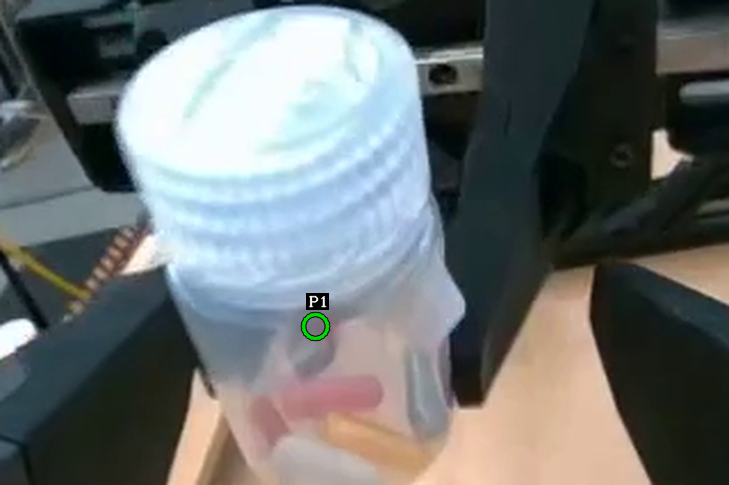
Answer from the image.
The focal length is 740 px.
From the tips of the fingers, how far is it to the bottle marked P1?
About 3.4 cm from the bottle marked P1.
